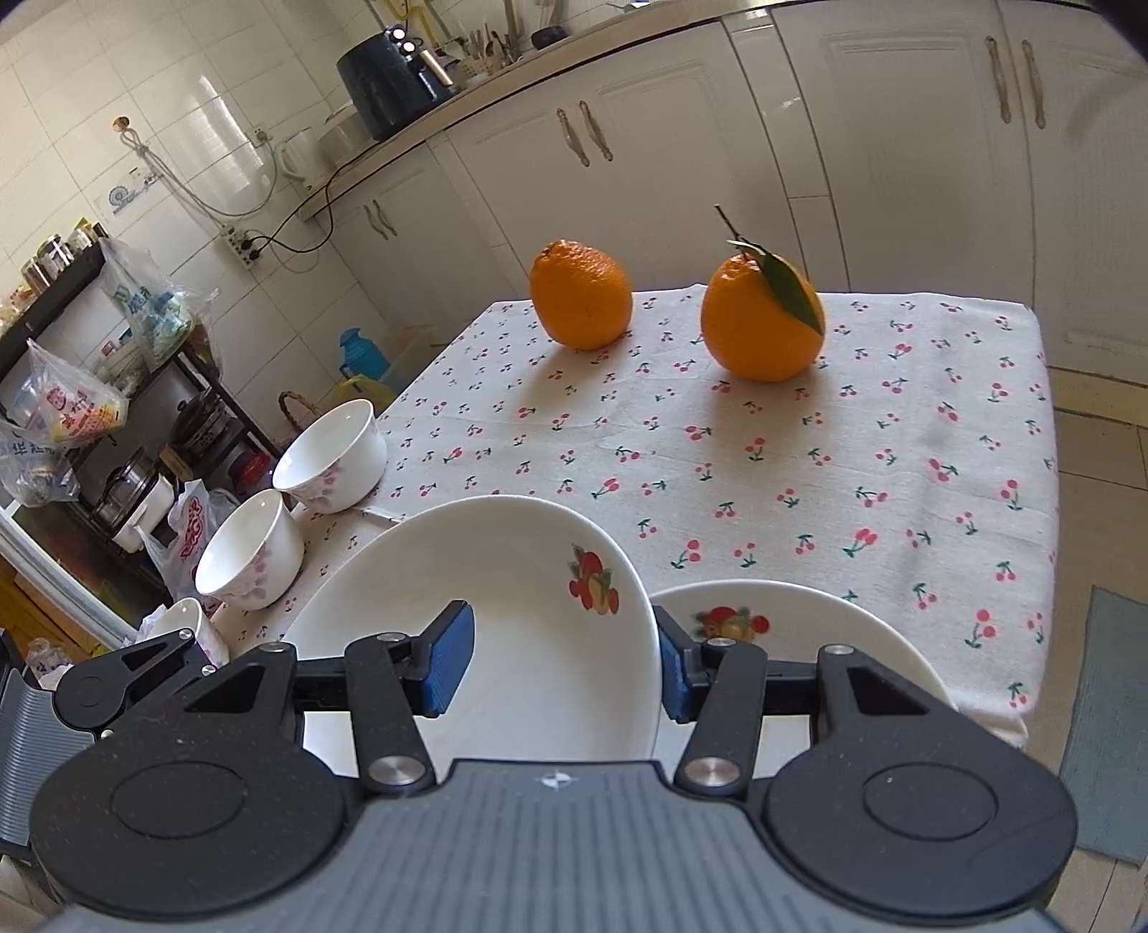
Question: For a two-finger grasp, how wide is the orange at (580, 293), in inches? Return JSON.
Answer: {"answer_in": 3.3}

